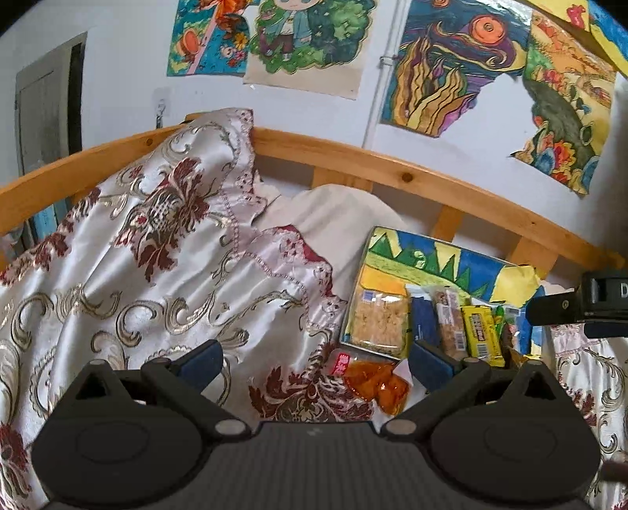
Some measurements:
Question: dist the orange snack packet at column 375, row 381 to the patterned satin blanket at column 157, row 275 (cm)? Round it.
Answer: That's roughly 29 centimetres.

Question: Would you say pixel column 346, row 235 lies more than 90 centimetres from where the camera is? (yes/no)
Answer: no

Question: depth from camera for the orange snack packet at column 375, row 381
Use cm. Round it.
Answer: That's 31 centimetres.

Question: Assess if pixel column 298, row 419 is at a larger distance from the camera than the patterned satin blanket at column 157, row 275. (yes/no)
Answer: no

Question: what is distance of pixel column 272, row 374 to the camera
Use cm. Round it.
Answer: The depth is 30 centimetres.

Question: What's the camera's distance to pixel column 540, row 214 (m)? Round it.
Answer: Roughly 0.50 metres.

